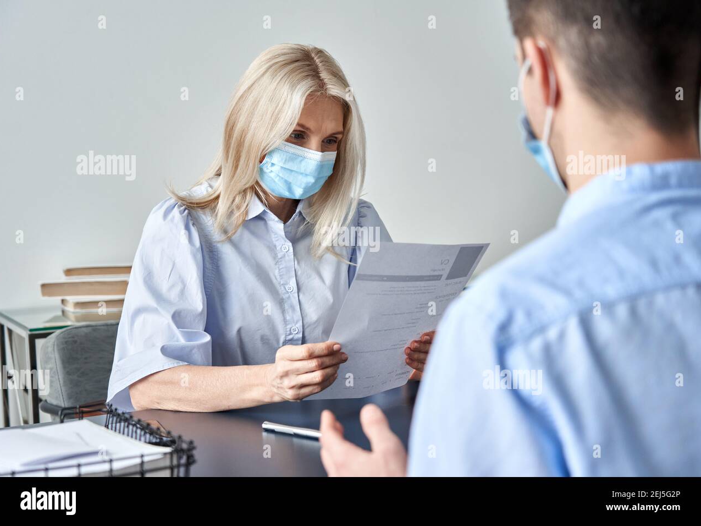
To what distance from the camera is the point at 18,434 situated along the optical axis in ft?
3.24

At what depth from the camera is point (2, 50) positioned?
232 centimetres

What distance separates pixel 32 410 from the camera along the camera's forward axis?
220 centimetres

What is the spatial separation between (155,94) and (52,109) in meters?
0.38

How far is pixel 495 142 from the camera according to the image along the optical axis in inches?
129

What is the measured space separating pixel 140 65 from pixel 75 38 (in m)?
0.24

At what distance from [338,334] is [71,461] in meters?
0.47

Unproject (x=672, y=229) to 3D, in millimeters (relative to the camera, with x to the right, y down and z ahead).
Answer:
(238, -25, 492)

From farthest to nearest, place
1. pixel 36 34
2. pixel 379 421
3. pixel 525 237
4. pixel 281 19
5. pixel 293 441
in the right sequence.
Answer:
1. pixel 525 237
2. pixel 281 19
3. pixel 36 34
4. pixel 293 441
5. pixel 379 421

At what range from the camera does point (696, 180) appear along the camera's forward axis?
20.7 inches

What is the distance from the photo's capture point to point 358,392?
126 cm

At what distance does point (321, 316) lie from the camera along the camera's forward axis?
1.60m

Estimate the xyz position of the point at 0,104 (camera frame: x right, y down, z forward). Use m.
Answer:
(-1.22, -0.55, 2.32)

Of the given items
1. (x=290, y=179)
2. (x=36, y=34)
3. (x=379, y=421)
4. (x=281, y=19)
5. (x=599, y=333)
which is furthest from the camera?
(x=281, y=19)

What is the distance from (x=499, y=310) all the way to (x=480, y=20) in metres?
3.05

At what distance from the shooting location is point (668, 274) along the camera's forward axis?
1.56ft

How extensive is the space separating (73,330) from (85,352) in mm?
75

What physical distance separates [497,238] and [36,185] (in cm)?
209

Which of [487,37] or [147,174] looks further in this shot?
[487,37]

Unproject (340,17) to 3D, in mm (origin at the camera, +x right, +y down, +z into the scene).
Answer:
(-43, -1079, 2918)

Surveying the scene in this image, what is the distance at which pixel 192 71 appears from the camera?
2.62m

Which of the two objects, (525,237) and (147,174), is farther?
(525,237)
